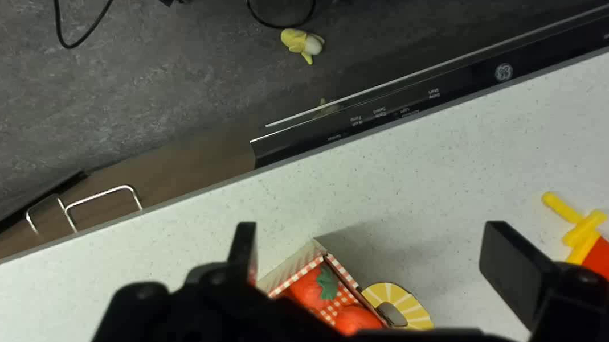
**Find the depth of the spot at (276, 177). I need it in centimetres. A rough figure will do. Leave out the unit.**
48

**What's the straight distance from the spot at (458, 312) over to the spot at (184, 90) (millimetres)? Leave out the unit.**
1082

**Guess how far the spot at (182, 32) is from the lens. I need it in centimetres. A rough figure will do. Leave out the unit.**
128

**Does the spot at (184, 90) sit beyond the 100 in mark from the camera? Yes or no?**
No.

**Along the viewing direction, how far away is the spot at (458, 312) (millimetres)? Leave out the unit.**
539

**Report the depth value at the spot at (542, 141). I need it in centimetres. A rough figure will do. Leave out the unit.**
48

